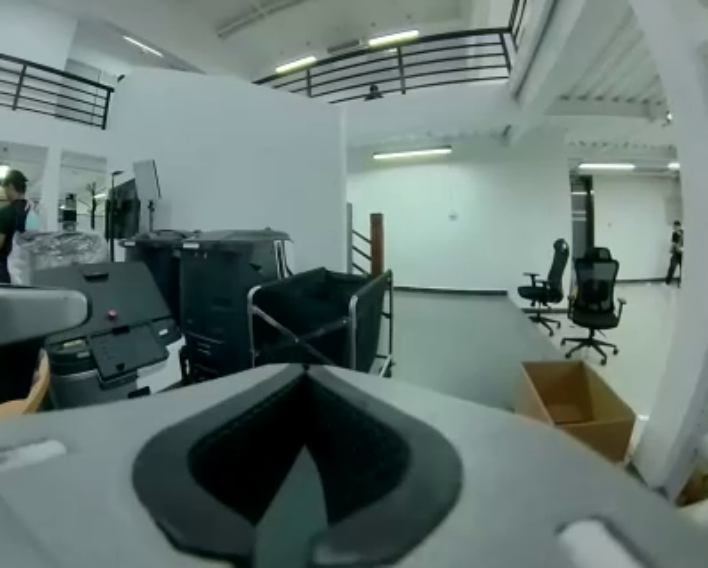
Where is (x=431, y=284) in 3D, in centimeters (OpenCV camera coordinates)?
(126.7, 1.7, 446.3)

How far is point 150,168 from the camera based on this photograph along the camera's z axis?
74.11 inches

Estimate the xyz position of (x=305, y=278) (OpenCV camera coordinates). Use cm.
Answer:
(-29.7, -2.8, 163.4)

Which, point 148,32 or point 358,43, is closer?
point 148,32

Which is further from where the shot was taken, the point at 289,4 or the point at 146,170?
the point at 289,4

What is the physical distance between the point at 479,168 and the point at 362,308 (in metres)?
3.845

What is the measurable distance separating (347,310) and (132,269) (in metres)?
0.973

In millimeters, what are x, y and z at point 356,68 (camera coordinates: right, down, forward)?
(146, -3070, 3148)

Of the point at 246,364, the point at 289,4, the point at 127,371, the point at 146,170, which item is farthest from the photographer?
the point at 289,4

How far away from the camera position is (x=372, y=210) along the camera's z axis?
4508 millimetres

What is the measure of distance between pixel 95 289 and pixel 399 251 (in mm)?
4180

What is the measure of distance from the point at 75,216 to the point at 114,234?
144.9 cm

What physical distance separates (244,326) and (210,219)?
4.397 ft

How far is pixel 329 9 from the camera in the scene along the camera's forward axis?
375.7 centimetres

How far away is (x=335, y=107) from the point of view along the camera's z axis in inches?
69.07

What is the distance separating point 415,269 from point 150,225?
3836 mm

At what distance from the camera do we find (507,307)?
3637mm

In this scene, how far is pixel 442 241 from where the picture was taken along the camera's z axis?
4283mm

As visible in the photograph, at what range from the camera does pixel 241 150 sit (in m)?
1.938

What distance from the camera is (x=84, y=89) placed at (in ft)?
7.451

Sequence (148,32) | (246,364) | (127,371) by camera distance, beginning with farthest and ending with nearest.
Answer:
1. (148,32)
2. (246,364)
3. (127,371)

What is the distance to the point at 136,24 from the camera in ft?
7.576

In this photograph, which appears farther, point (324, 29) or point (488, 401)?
point (324, 29)
